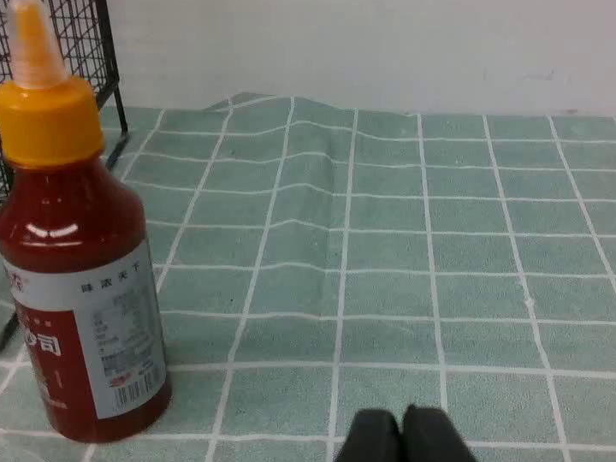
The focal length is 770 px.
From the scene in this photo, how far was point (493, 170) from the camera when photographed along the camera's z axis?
20.23 inches

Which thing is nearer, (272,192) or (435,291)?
(435,291)

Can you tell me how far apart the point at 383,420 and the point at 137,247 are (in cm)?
18.8

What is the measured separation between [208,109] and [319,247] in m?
0.210

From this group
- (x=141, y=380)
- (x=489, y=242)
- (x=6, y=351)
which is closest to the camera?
(x=141, y=380)

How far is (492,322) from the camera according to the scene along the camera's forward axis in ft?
1.234

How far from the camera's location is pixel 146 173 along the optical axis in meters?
0.510

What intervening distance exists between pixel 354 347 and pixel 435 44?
28.9 centimetres

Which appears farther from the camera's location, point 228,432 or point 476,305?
point 476,305

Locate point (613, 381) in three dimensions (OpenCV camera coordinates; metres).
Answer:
(0.138, 0.068, 0.341)

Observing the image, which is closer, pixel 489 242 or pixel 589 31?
pixel 489 242

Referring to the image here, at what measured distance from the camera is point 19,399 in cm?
33.6

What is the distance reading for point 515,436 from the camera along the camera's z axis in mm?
312

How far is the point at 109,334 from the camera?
286 mm

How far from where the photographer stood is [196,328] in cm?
37.5

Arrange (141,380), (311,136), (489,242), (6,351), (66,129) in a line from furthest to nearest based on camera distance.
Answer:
(311,136) → (489,242) → (6,351) → (141,380) → (66,129)

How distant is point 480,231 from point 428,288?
0.069 meters

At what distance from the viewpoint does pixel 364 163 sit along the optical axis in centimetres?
52.1

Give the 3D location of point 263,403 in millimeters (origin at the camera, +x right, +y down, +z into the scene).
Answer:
(-19, 74, 330)

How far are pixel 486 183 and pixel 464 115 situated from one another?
0.349 ft

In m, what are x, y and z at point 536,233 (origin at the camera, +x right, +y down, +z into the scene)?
(0.134, 0.001, 0.447)

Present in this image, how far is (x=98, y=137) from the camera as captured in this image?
26.9 cm

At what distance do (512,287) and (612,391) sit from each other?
83mm
